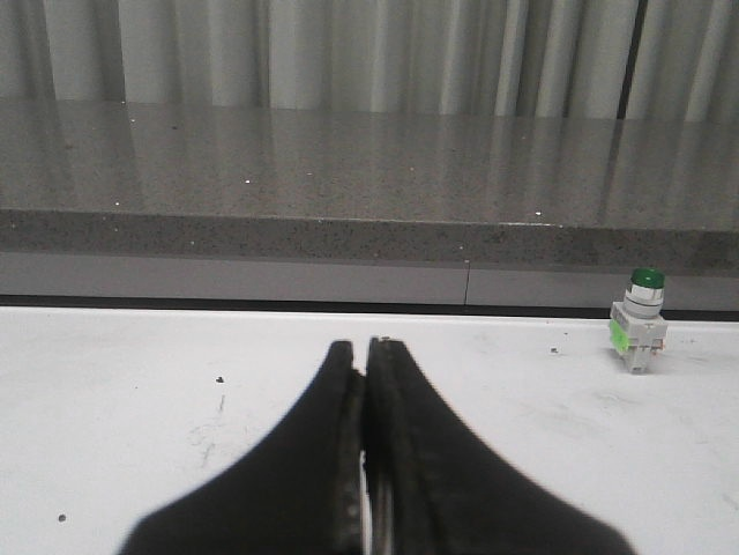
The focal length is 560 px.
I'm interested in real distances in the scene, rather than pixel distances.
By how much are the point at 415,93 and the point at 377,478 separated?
108.1 centimetres

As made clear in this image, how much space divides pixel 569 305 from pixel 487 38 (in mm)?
690

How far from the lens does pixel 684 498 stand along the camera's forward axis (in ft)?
1.123

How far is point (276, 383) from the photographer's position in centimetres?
43.7

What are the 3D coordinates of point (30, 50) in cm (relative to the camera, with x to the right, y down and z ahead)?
(-63.4, -37.5, 106.4)

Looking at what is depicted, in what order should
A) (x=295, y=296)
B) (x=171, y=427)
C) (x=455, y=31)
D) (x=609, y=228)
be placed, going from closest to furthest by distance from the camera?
(x=171, y=427) < (x=609, y=228) < (x=295, y=296) < (x=455, y=31)

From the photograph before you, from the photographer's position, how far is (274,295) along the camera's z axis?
1.795 feet

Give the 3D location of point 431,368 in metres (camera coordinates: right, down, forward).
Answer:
(0.050, 0.095, 0.465)

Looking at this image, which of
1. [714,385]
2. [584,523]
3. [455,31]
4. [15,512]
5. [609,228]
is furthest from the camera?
[455,31]

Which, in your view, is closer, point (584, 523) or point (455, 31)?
point (584, 523)

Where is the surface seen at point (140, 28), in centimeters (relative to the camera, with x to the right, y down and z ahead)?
(-41.5, -40.2, 102.9)

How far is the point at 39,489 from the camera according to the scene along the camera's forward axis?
0.334 meters

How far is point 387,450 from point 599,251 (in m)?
0.477

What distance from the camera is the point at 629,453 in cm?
37.8

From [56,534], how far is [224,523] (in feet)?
1.034

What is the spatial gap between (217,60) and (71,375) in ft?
2.489

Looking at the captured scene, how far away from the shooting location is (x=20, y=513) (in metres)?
0.317

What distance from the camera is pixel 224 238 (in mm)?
516

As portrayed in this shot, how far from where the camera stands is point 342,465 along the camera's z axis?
75 millimetres

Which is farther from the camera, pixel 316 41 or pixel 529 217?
pixel 316 41

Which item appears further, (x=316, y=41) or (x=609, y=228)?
(x=316, y=41)

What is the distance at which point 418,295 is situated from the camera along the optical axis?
1.796ft

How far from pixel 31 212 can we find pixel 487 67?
2.773 ft
